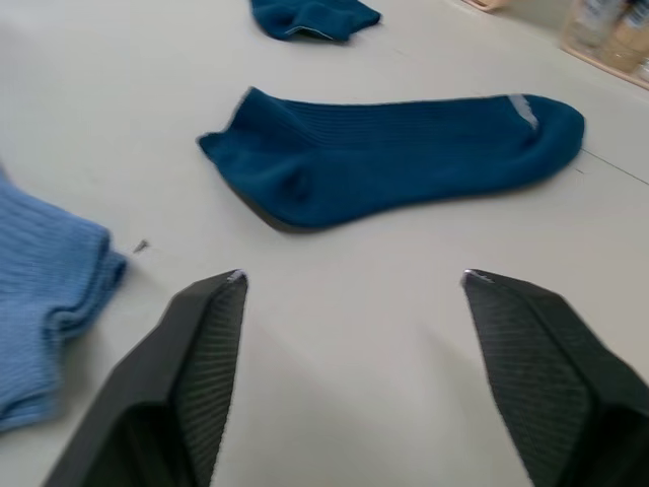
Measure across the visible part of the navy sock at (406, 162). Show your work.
Physical size ~ 18.8 cm
Opposite edges: (207, 158), (563, 166)
Apparent size = sqrt((563 - 207)**2 + (166 - 158)**2) = 356 px
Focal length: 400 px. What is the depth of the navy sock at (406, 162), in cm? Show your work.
Depth = focal length * physical size / apparent size = 400 * 18.8 / 356 = 21.1 cm
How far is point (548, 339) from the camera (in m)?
0.066
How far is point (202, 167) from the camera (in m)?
0.185
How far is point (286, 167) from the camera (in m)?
0.178
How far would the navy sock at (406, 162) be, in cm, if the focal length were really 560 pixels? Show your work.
Depth = focal length * physical size / apparent size = 560 * 18.8 / 356 = 29.6 cm
